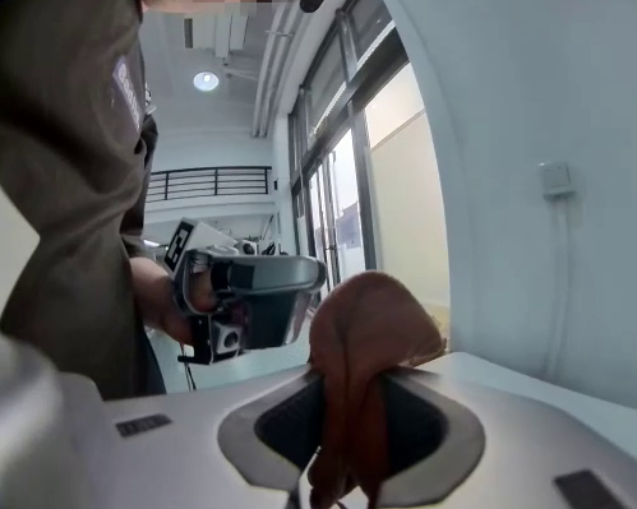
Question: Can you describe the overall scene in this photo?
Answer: A gripper's jaws hold a piece of reddish-brown, soft-looking material in a bright indoor space with pale walls. On the left, a person in dark brown clothing stands close by with a hand on a dark handheld device. Tall framed windows and an upper level are visible in the background.

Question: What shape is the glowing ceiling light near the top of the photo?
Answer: The ceiling light is round.

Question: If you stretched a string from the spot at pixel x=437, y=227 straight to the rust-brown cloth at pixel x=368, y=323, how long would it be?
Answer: 119 centimetres

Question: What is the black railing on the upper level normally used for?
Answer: It is normally used to keep people from falling off the edge.

